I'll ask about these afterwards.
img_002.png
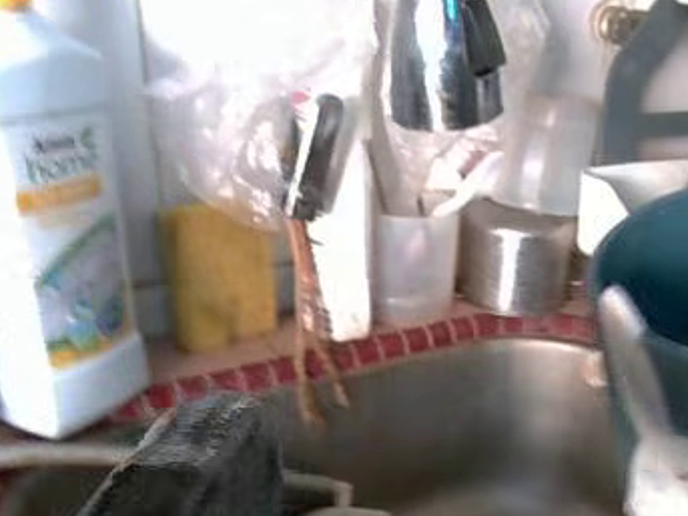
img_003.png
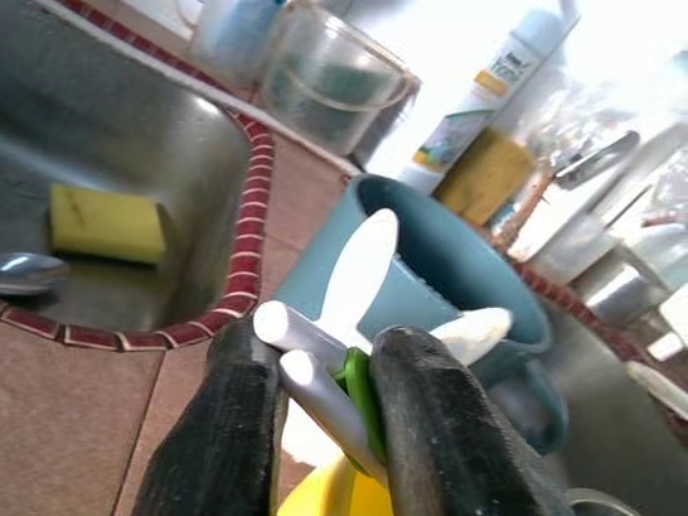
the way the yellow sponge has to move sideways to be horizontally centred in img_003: right.
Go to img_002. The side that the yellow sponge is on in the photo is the left.
